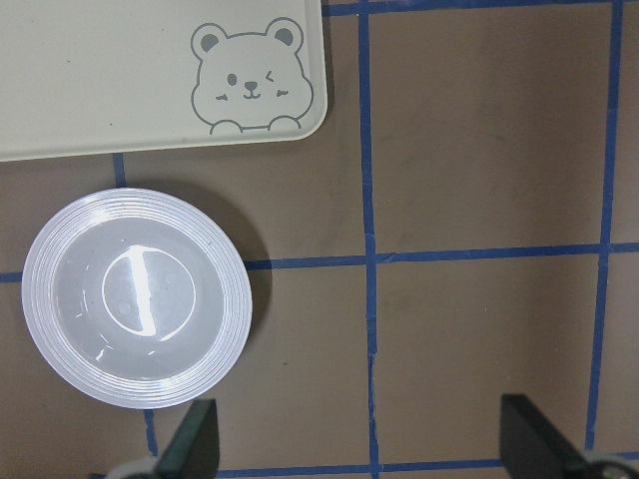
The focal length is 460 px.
<question>Please find the distance between the pale bear tray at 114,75 and the gripper's fingertips. Tell me briefly.</question>
<answer>Around 40.7 centimetres to the pale bear tray.</answer>
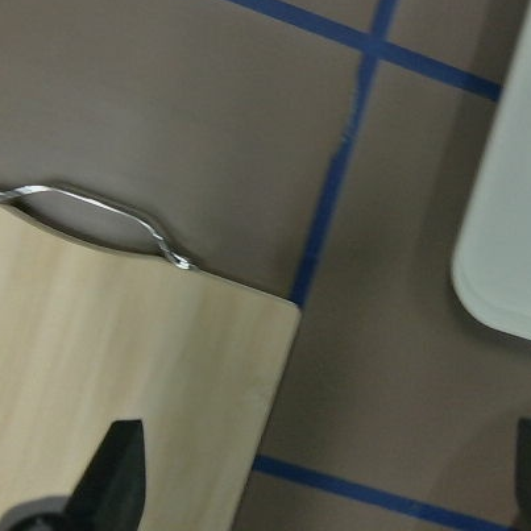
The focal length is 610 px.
<question>Please find the distance between the bamboo cutting board at 12,336 and the gripper's fingertips. Tell me briefly.</question>
<answer>Around 24.5 centimetres to the bamboo cutting board at 12,336.</answer>
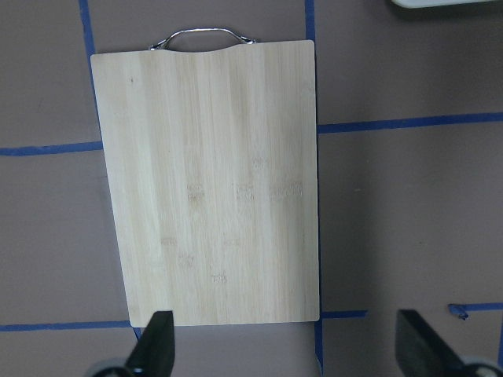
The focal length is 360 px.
<question>Please find the distance between the bamboo cutting board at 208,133 and the gripper's fingertips. Tell me briefly.</question>
<answer>Around 27.7 centimetres to the bamboo cutting board.</answer>
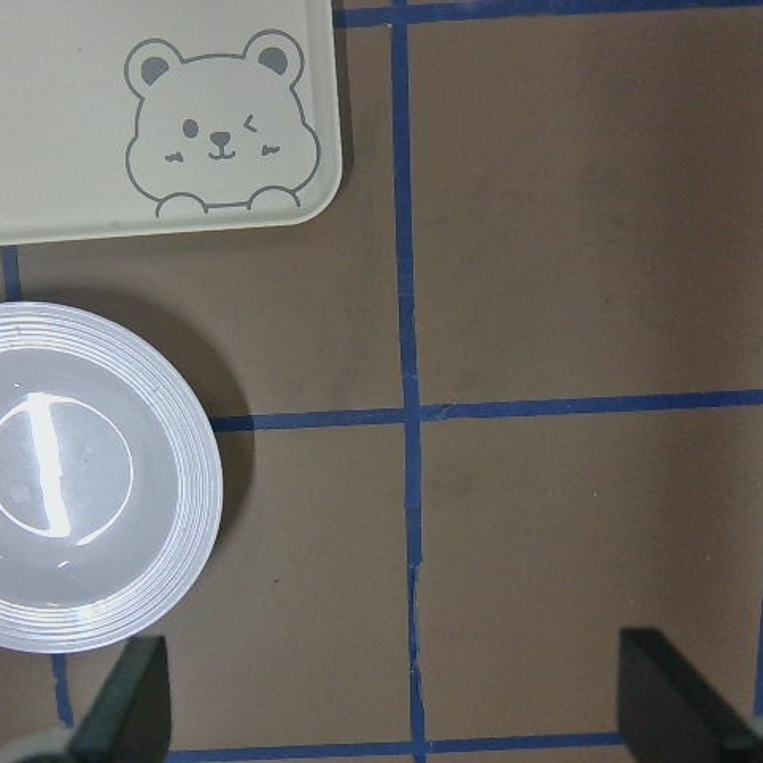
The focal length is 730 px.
<question>Please find the distance between the round white plate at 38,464 and the gripper's fingertips. Tell me briefly.</question>
<answer>Around 37.4 centimetres to the round white plate.</answer>
